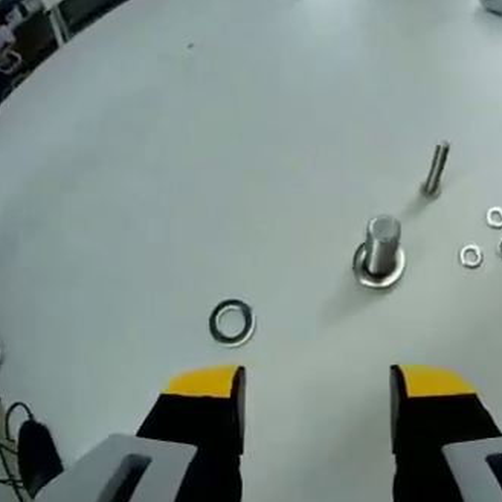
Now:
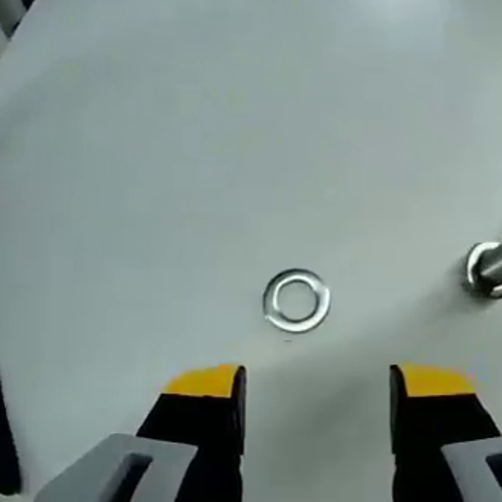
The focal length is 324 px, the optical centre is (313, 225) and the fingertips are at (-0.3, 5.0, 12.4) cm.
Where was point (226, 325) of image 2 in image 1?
[188, 351]
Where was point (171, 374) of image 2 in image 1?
[169, 377]
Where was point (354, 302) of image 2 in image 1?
[274, 315]
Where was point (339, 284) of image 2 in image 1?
[261, 303]
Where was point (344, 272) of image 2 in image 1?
[262, 294]
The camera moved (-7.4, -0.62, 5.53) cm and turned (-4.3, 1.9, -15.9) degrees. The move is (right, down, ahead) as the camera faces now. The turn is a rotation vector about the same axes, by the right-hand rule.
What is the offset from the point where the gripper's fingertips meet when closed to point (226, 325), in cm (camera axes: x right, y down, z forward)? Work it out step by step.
Same point in image 1: (188, 351)
Lens distortion: too large to triangulate
Depth ≈ 16.8 cm
Right of the camera ≈ -4.8 cm
Down from the camera ≈ 5.5 cm
Offset = (right, down, depth) − fingertips = (-4.8, 5.5, 16.8) − (-0.3, 5.0, 12.4) = (-4.5, 0.5, 4.4) cm
Between the fingers? no
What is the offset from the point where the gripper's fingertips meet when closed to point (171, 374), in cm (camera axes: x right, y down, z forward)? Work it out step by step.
Same point in image 1: (169, 377)
Lens distortion: too large to triangulate
Depth ≈ 15.5 cm
Right of the camera ≈ -7.9 cm
Down from the camera ≈ 8.3 cm
Offset = (right, down, depth) − fingertips = (-7.9, 8.3, 15.5) − (-0.3, 5.0, 12.4) = (-7.6, 3.3, 3.1) cm
Between the fingers? no
